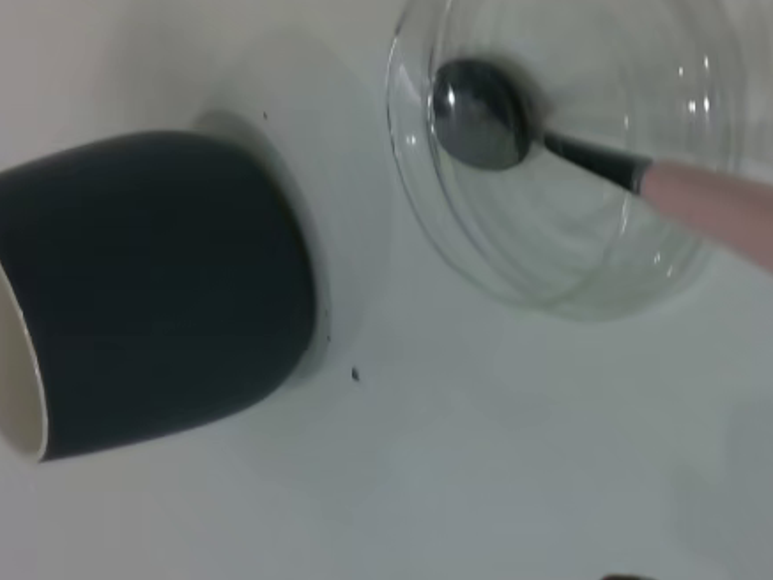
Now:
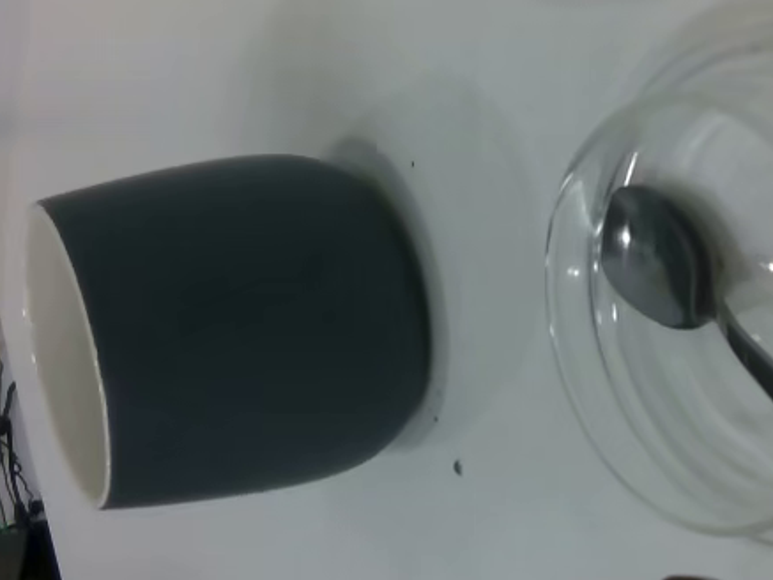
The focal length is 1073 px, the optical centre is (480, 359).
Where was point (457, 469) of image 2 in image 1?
[355, 376]
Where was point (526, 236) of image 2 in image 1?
[374, 141]
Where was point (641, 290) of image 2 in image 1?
[472, 142]
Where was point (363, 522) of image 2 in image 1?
[285, 467]
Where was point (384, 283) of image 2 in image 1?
[262, 219]
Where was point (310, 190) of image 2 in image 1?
[181, 152]
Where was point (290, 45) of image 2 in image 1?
[140, 46]
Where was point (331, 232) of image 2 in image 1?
[206, 182]
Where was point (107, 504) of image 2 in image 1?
[45, 455]
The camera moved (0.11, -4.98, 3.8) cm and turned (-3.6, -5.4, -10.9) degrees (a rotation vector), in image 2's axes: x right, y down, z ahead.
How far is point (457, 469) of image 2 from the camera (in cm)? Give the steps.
Match in image 1: (355, 376)
Lens distortion: small
With the camera's turn undone = (355, 376) rotated by (3.6, 5.4, 10.9) degrees = (461, 295)
Shift in y = 295 - 469 = -174 px
Pixels from centre = 295 - 359 = -64 px
Depth = (focal length * move down - pixels from centre * move ahead) / shift = (1073 * (-4.98) - (-64) * 3.8) / (-174) = (-5343.54 - (-243.2)) / (-174) = -5100.34 / (-174) = 29.3 cm
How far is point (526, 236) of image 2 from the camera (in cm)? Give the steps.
Match in image 1: (374, 141)
Lens distortion: small
With the camera's turn undone = (374, 141) rotated by (3.6, 5.4, 10.9) degrees = (524, 64)
Shift in y = 64 - 236 = -172 px
Pixels from centre = 64 - 359 = -295 px
Depth = (focal length * move down - pixels from centre * move ahead) / shift = (1073 * (-4.98) - (-295) * 3.8) / (-172) = (-5343.54 - (-1121)) / (-172) = -4222.54 / (-172) = 24.5 cm
